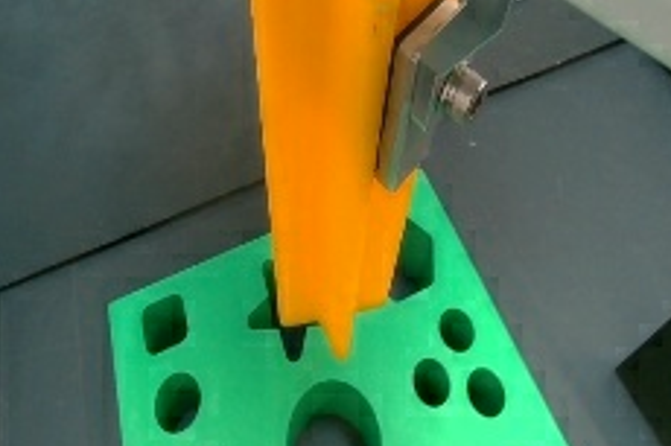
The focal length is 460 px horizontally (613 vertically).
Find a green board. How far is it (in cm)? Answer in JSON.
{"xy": [217, 438], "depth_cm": 25.2}
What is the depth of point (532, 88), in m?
0.45
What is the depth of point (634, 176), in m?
0.40
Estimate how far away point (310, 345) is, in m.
0.28
